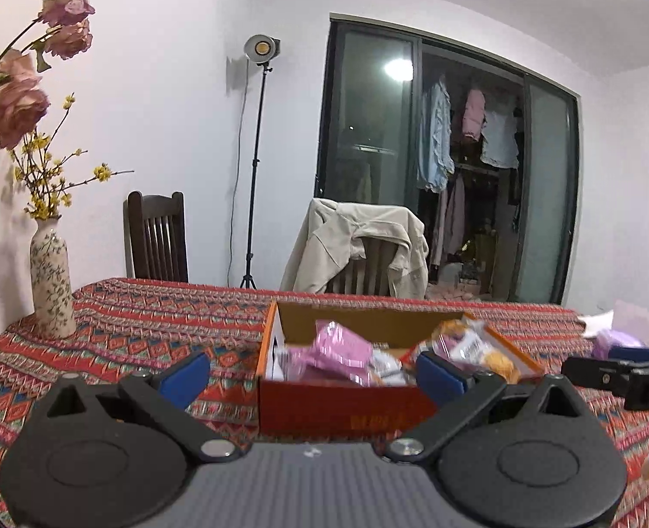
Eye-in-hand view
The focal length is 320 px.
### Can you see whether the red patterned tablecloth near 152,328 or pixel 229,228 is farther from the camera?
pixel 229,228

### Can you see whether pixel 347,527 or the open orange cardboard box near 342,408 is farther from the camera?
open orange cardboard box near 342,408

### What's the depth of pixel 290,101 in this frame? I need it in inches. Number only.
71.6

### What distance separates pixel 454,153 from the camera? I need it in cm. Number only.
299.2

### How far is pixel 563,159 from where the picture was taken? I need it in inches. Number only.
84.8

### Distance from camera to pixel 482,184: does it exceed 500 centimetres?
no

